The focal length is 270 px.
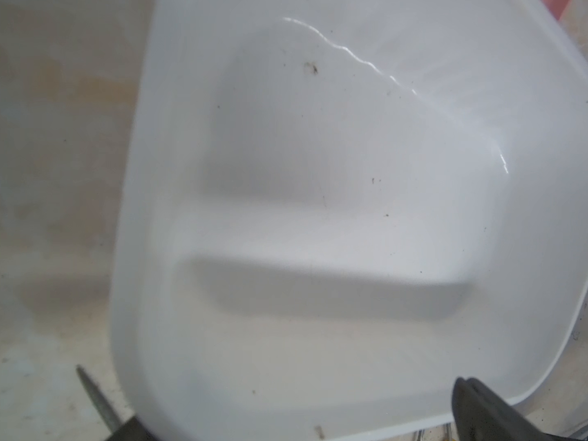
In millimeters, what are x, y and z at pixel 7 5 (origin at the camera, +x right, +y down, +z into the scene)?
(-87, -61, 93)

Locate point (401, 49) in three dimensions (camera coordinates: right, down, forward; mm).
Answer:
(48, -71, 120)

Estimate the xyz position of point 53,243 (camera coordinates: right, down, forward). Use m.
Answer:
(-0.087, 0.008, 0.107)

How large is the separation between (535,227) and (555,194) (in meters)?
0.025

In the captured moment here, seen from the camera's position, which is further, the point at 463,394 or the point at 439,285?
the point at 439,285

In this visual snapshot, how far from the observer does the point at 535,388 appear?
160 mm

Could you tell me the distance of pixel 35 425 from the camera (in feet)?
0.379

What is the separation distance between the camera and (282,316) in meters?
0.144

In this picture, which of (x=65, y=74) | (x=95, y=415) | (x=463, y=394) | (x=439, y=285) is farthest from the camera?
(x=439, y=285)

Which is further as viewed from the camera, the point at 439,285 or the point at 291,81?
the point at 439,285

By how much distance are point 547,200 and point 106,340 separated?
26.1 cm

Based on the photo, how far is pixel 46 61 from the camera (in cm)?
9.8

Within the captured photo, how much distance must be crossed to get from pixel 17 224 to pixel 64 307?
0.032 meters

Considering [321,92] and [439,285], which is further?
[439,285]

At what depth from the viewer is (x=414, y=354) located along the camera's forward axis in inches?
6.54

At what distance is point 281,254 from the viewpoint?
13.9 cm

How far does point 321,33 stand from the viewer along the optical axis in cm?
12.1

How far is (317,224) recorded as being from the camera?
0.471 feet

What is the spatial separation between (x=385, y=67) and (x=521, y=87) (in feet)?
0.209

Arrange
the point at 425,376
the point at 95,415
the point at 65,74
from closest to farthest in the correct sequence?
the point at 65,74, the point at 95,415, the point at 425,376

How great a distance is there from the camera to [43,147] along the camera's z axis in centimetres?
10.2

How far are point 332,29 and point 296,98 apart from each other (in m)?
0.030

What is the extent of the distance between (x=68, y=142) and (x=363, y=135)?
0.124 m
